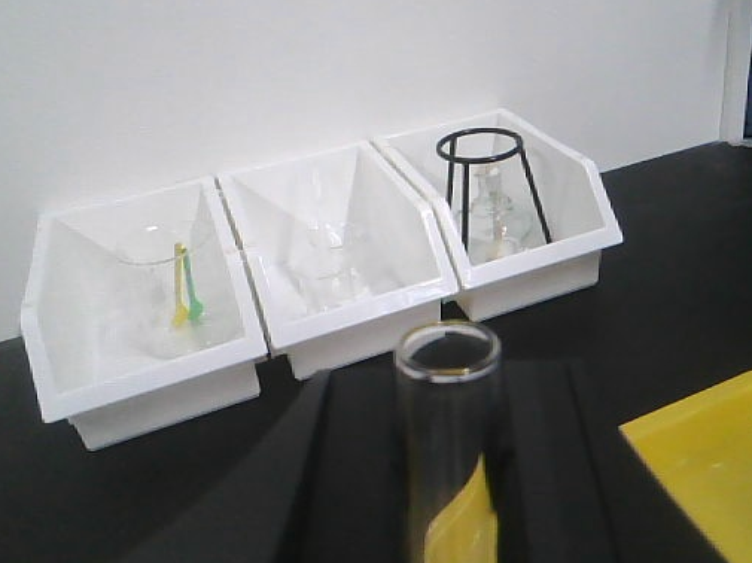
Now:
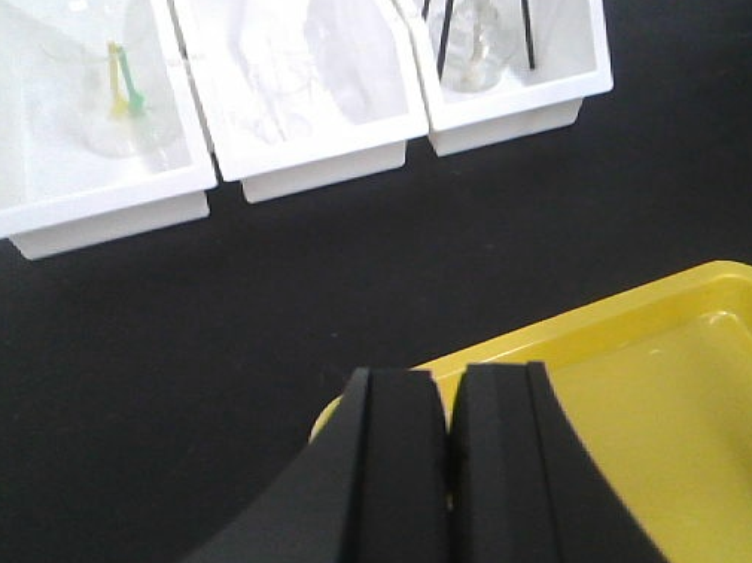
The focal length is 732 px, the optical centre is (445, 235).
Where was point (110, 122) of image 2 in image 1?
[172, 333]
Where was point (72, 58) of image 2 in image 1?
[141, 277]
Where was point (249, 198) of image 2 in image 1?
[297, 375]
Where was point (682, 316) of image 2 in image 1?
[737, 428]
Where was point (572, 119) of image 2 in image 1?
[595, 279]
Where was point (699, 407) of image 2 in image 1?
out of view
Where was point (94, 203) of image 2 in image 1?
[155, 378]
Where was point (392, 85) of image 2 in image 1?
[422, 258]
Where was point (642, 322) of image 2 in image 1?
[696, 434]
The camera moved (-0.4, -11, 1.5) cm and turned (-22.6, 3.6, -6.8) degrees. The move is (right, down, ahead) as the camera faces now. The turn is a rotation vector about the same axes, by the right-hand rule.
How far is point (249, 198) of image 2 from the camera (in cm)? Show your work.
Match in image 1: (297, 375)
Lens distortion: small
Without the rotation = (297, 375) rotated by (22.6, -3.6, 6.8) degrees = (248, 61)
Disparity in y = 61 - 198 = -137 px
Pixels from centre = 61 - 235 = -174 px
Depth = (focal length · move down - pixels from centre · move ahead) / disparity = (732 · (-11) - (-174) · 1.5) / (-137) = (-8052 - (-261)) / (-137) = -7791 / (-137) = 56.9 cm
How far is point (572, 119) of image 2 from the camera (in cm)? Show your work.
Match in image 1: (595, 279)
Lens distortion: small
Without the rotation = (595, 279) rotated by (22.6, -3.6, 6.8) degrees = (565, -1)
Disparity in y = -1 - 119 = -120 px
Pixels from centre = -1 - 235 = -236 px
Depth = (focal length · move down - pixels from centre · move ahead) / disparity = (732 · (-11) - (-236) · 1.5) / (-120) = (-8052 - (-354)) / (-120) = -7698 / (-120) = 64.2 cm
